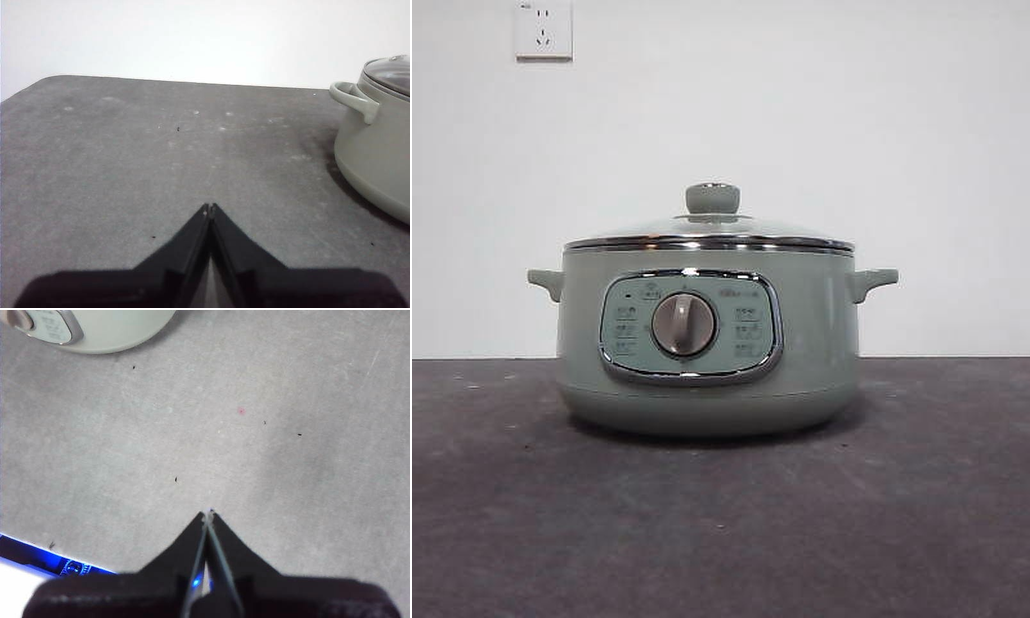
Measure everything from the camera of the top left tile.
distance from camera to the pot located at (374, 150)?
31.1cm.
distance from camera to the surface at (219, 190)?
35.7cm.
distance from camera to the surface at (18, 210)?
30.8cm.
distance from camera to the surface at (102, 129)?
47.9cm.
distance from camera to the surface at (395, 203)?
30.0cm.
distance from camera to the surface at (104, 163)?
39.2cm.
The surface at (361, 75) — depth?
34.0cm.
Estimate depth: the surface at (47, 206).
31.5cm.
